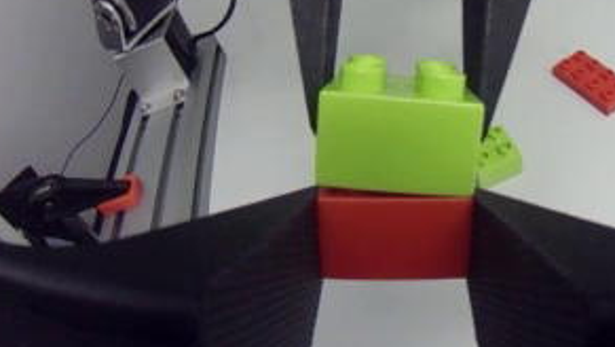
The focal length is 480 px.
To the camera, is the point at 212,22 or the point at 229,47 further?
the point at 212,22

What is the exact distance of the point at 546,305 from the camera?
0.171 ft

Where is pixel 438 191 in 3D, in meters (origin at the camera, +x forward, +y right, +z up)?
(0.090, 0.025, -0.004)

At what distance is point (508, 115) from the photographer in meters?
0.330

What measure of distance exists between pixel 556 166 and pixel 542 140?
25 mm

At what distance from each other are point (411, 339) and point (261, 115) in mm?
256

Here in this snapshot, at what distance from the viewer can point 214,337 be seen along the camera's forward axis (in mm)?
49

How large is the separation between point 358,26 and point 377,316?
31.5 centimetres

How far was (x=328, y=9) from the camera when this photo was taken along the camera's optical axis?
0.314 feet

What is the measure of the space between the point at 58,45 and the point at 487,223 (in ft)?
5.943

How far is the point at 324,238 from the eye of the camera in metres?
0.096

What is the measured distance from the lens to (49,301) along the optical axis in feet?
0.155

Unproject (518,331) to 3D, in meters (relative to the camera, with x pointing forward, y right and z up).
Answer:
(0.063, 0.029, -0.024)

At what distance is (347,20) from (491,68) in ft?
1.413

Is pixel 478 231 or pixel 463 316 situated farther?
pixel 463 316

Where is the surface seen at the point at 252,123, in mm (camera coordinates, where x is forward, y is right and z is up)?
(440, -51, 44)

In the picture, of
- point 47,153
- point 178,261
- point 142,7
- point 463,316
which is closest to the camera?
point 178,261

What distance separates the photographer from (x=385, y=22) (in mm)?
469

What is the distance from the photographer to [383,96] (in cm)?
8.8

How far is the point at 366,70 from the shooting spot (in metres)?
0.093

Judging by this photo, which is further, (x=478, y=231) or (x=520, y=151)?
(x=520, y=151)

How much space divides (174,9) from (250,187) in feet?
0.642

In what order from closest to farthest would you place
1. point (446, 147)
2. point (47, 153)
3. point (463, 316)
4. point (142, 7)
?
point (446, 147), point (463, 316), point (142, 7), point (47, 153)
